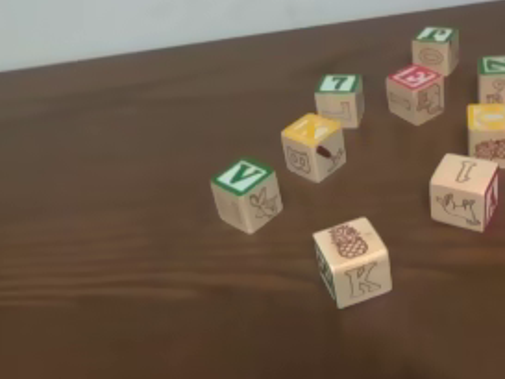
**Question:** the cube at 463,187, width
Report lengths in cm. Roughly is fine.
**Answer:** 4 centimeters

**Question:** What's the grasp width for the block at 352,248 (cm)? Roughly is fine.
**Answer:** 3 centimeters

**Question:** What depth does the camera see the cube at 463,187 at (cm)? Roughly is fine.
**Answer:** 32 centimeters

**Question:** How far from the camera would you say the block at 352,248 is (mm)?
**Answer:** 299 millimeters

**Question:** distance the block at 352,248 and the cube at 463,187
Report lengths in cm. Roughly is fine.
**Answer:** 7 centimeters

